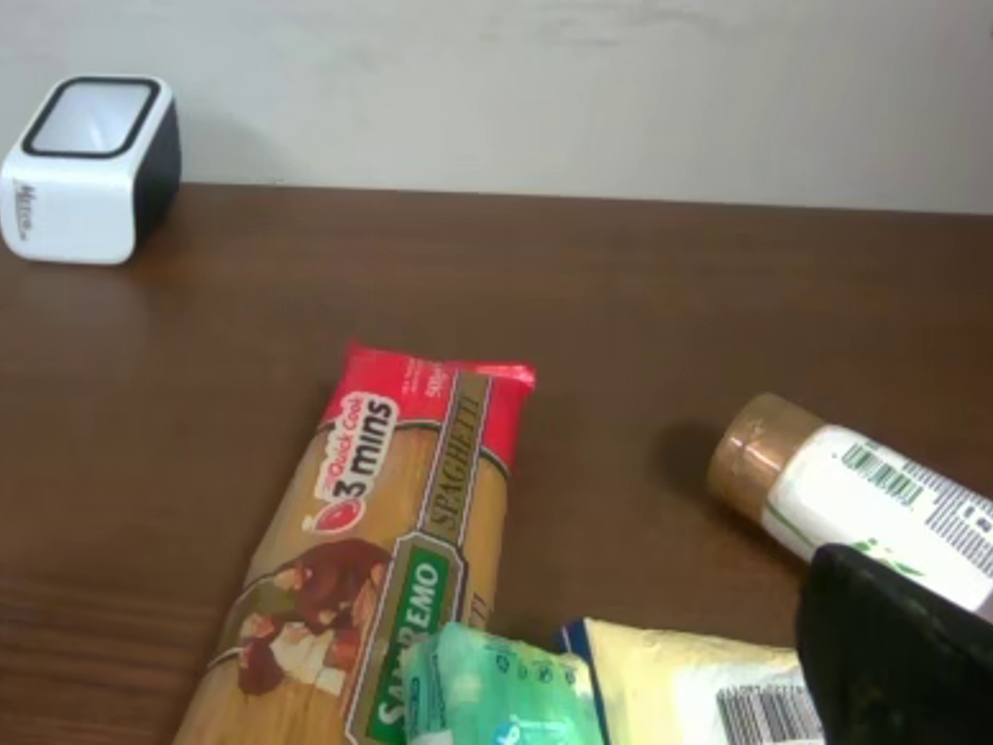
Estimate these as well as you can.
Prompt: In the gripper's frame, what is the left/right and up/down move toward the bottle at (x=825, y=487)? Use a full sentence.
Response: It's 6.1 in right and 4.7 in down in the gripper's frame.

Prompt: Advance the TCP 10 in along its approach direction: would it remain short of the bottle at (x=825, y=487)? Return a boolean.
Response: False

